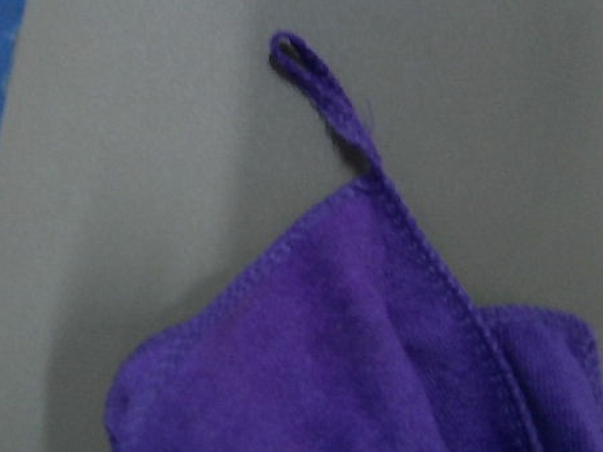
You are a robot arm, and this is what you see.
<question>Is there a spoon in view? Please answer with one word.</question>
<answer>No</answer>
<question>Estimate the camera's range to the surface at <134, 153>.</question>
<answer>166 mm</answer>
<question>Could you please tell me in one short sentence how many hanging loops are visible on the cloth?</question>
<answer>There is one hanging loop visible on the cloth.</answer>
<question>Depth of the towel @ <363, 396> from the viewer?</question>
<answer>164 mm</answer>
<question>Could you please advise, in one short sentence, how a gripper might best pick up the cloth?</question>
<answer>Gently pinch the loop at its corner and lift slowly, letting the soft fabric hang freely.</answer>
